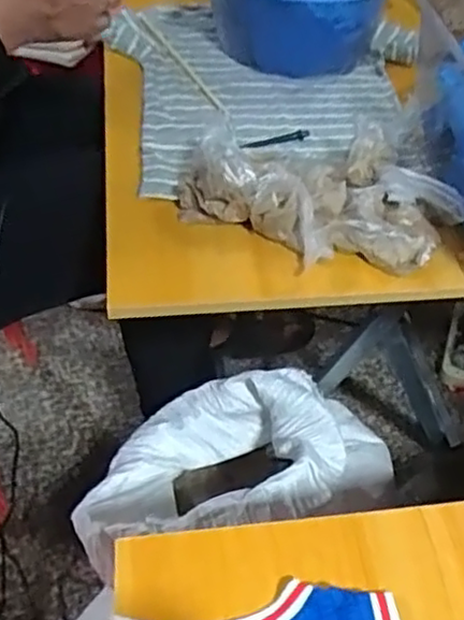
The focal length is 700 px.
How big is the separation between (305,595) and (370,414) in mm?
795

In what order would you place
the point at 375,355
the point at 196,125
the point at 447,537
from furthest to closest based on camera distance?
the point at 375,355 → the point at 196,125 → the point at 447,537

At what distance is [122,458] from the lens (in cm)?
82.8

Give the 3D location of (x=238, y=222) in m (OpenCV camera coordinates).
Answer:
(0.009, -0.077, 0.640)

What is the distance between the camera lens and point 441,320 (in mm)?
1332

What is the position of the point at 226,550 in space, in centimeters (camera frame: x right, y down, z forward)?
(-0.3, 16.2, 46.4)

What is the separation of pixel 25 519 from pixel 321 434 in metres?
0.552

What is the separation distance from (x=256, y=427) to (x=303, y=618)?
446mm

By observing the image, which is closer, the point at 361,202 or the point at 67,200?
the point at 361,202

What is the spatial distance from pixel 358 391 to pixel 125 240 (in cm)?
70.4

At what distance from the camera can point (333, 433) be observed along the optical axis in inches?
30.47

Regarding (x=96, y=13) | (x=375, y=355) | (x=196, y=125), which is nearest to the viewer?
(x=96, y=13)

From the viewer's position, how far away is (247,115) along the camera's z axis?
0.815m

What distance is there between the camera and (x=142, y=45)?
0.926 m

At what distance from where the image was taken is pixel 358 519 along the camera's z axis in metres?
0.473

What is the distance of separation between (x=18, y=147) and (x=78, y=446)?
1.847ft

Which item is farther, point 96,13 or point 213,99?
point 213,99

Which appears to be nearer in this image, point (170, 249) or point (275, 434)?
point (170, 249)

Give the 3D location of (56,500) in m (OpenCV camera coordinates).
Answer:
(-0.263, 0.293, 1.088)

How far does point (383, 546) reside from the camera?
46.4 cm

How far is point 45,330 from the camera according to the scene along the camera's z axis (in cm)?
139.4

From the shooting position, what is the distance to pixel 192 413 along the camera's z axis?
857mm

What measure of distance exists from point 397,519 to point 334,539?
47mm
